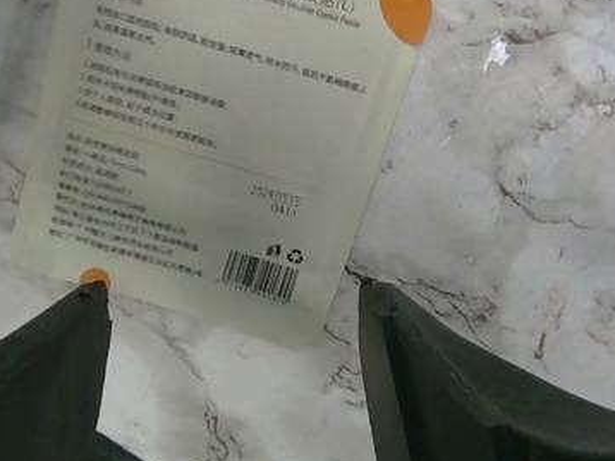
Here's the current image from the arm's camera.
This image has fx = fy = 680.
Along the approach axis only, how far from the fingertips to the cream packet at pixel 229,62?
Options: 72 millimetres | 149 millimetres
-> 72 millimetres
